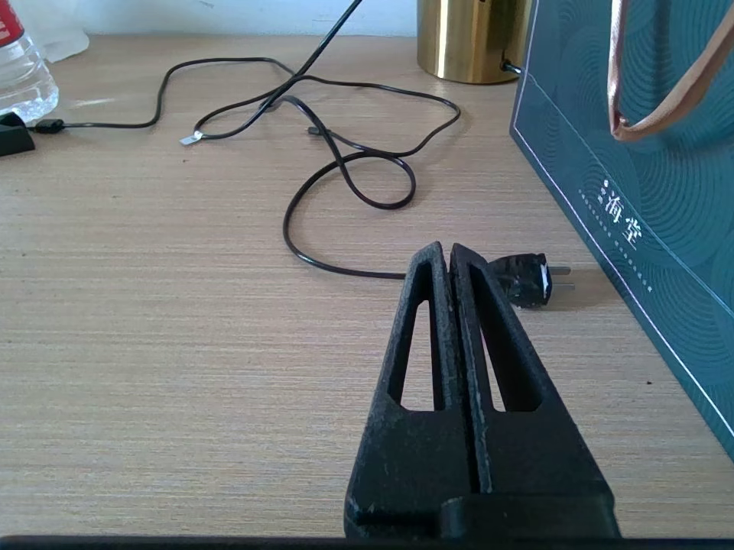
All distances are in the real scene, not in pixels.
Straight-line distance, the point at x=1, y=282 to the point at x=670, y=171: 39.1 cm.
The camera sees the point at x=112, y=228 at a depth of 35.7 cm.
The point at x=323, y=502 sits 21.8 cm from the camera.
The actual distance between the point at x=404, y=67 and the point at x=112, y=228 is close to 31.1 cm.
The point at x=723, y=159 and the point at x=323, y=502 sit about 22.5 cm from each other.
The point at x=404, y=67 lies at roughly 49.6 cm from the camera.
